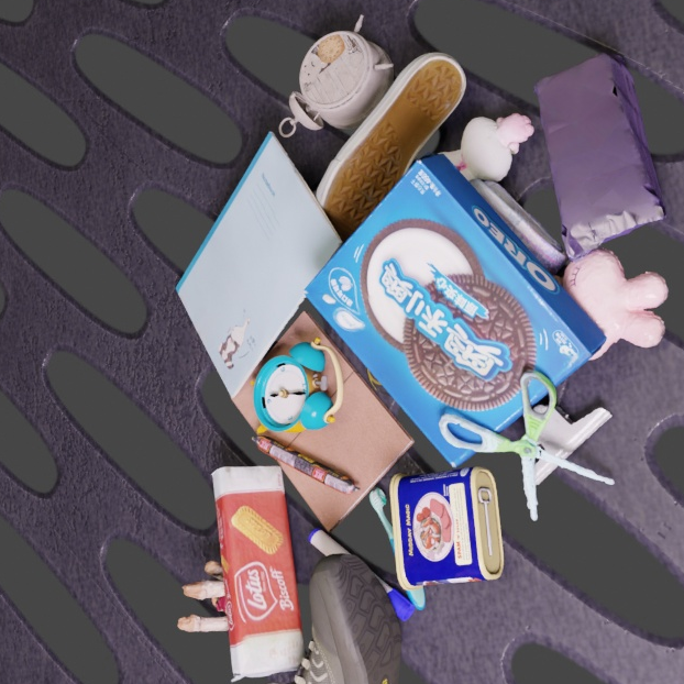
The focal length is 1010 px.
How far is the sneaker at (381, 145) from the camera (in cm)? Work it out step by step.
Edges: (455, 60), (330, 220)
Physical size parallel to the image plane ≈ 22.1 cm
Apparent size = √((455 − 330)² + (220 − 60)²) = 203 px
Depth = focal length × physical size ÷ apparent size = 1010 × 22.1 ÷ 203 = 110.0 cm
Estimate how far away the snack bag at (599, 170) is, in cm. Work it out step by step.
Edges: (580, 63), (616, 237)
Physical size parallel to the image plane ≈ 16.9 cm
Apparent size = √((616 − 580)² + (237 − 63)²) = 178 px
Depth = focal length × physical size ÷ apparent size = 1010 × 16.9 ÷ 178 = 95.9 cm
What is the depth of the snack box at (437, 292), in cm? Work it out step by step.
Edges: (391, 189), (562, 383)
Physical size parallel to the image plane ≈ 24.7 cm
Apparent size = √((562 − 391)² + (383 − 189)²) = 259 px
Depth = focal length × physical size ÷ apparent size = 1010 × 24.7 ÷ 259 = 96.3 cm
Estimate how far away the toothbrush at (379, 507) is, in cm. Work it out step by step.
Edges: (373, 490), (421, 610)
Physical size parallel to the image plane ≈ 13.4 cm
Apparent size = √((421 − 373)² + (610 − 490)²) = 129 px
Depth = focal length × physical size ÷ apparent size = 1010 × 13.4 ÷ 129 = 104.9 cm
